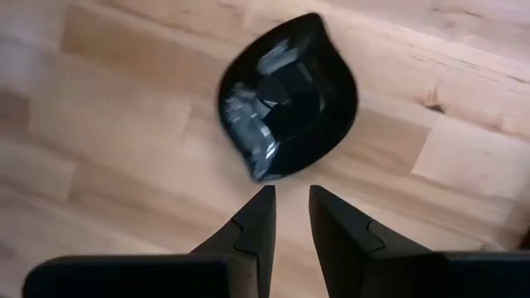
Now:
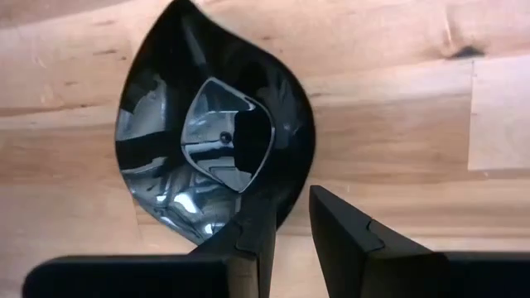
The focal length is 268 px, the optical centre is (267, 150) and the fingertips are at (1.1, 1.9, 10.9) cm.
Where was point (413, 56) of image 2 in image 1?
[410, 97]
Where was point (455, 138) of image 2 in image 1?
[412, 152]
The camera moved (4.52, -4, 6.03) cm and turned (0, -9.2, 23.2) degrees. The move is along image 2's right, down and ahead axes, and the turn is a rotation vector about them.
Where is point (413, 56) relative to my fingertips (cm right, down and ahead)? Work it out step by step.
In image 1: (410, 97)
Lens distortion: small
With the camera's turn undone = (410, 97) rotated by (0, 9.2, -23.2) degrees = (432, 25)
Shift in y = 25 − 56 = -31 px
Pixels from centre = 25 − 150 = -125 px
Depth = (focal length × move down − pixels from centre × move ahead) / shift = (268 × (-4) − (-125) × 6.03) / (-31) = (-1072 − (-753.75)) / (-31) = -318.25 / (-31) = 10.3 cm
Right of the camera = (x − centre x) × depth / focal length = (413 − 267) × 10.3 / 268 = 5.6 cm
Down from the camera = (y − centre y) × depth / focal length = (56 − 150) × 10.3 / 268 = -3.6 cm
Offset = (right, down, depth) − fingertips = (5.6, -3.6, 10.3) − (1.1, 1.9, 10.9) = (4.5, -5.5, -0.6) cm
Between the fingers? no
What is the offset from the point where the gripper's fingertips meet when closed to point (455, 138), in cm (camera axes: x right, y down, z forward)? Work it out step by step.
In image 1: (412, 152)
Lens distortion: small
With the camera's turn undone = (412, 152) rotated by (0, 9.2, -23.2) degrees = (460, 80)
Shift in y = 80 − 138 = -58 px
Pixels from centre = 80 − 150 = -70 px
Depth = (focal length × move down − pixels from centre × move ahead) / shift = (268 × (-4) − (-70) × 6.03) / (-58) = (-1072 − (-422.1)) / (-58) = -649.9 / (-58) = 11.2 cm
Right of the camera = (x − centre x) × depth / focal length = (455 − 267) × 11.2 / 268 = 7.9 cm
Down from the camera = (y − centre y) × depth / focal length = (138 − 150) × 11.2 / 268 = -0.5 cm
Offset = (right, down, depth) − fingertips = (7.9, -0.5, 11.2) − (1.1, 1.9, 10.9) = (6.8, -2.4, 0.3) cm
Between the fingers? no
